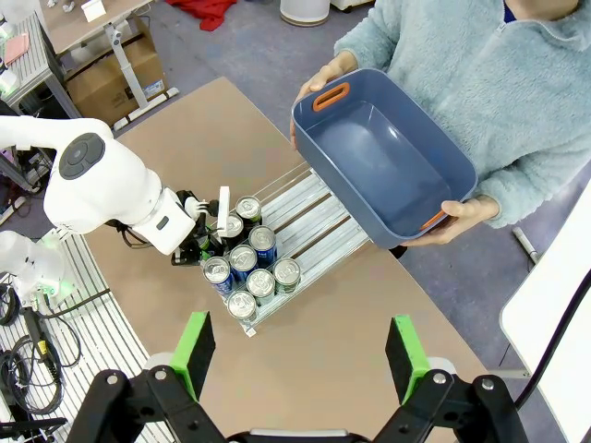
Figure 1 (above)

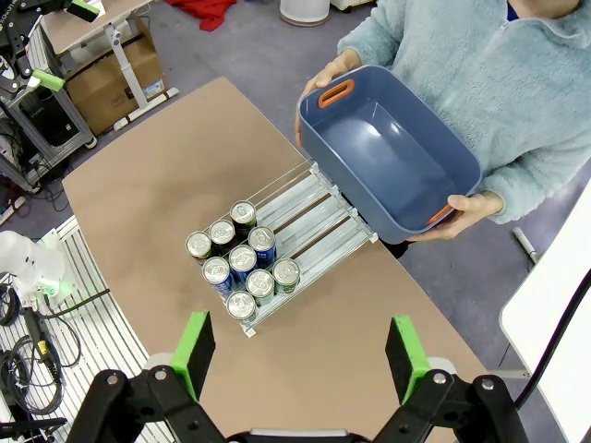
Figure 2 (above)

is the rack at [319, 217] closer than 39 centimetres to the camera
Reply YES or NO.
NO

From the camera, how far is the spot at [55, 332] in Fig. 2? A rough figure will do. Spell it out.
seventy-eight centimetres

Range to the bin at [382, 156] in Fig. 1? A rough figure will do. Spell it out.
sixty-two centimetres

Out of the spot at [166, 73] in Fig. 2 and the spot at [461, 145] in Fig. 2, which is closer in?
the spot at [461, 145] in Fig. 2

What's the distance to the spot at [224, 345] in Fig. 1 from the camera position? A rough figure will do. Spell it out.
sixty-nine centimetres

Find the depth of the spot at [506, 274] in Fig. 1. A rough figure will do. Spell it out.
one hundred seventy-six centimetres

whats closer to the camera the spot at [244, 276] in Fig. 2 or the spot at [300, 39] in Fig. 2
the spot at [244, 276] in Fig. 2

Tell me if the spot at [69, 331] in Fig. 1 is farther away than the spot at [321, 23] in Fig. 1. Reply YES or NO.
NO

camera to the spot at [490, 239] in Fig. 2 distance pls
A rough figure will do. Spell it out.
one hundred eighty-three centimetres

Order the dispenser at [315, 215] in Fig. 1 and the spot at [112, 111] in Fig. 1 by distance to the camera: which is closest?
the dispenser at [315, 215] in Fig. 1

